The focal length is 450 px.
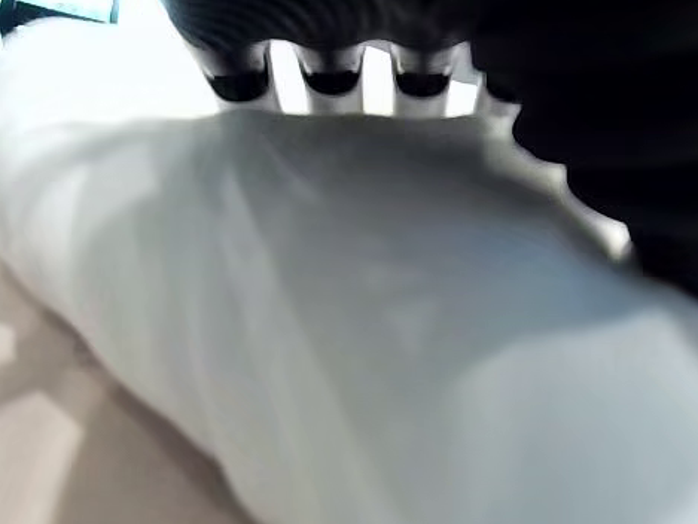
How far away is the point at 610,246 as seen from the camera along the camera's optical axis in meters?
0.078

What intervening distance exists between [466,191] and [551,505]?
54 millimetres

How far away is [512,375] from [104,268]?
0.092 metres

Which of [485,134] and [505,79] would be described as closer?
[505,79]

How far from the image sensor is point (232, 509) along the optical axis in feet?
0.378

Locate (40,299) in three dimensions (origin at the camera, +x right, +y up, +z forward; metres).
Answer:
(-0.077, -0.010, 0.118)

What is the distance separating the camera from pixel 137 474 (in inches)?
4.63

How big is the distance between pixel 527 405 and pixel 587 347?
1.3cm

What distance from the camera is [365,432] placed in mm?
70

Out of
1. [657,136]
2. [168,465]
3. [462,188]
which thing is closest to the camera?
[657,136]

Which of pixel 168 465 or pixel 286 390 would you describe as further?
pixel 168 465

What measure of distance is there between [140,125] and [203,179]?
0.031 metres

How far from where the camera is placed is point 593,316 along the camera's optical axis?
0.224 feet

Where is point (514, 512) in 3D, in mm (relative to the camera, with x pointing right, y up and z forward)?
(23, -34, 60)

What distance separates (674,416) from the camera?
0.200 feet

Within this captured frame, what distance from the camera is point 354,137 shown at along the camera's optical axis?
0.096 meters

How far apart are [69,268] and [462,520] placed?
10.3 centimetres

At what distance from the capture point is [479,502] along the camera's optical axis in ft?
0.202

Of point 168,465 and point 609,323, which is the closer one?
point 609,323

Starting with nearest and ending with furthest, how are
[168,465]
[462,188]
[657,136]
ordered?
[657,136] → [462,188] → [168,465]

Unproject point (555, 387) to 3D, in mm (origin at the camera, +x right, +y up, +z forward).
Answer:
(30, -18, 63)

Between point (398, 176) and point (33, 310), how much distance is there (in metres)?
0.096

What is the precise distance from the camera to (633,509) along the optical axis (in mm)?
58
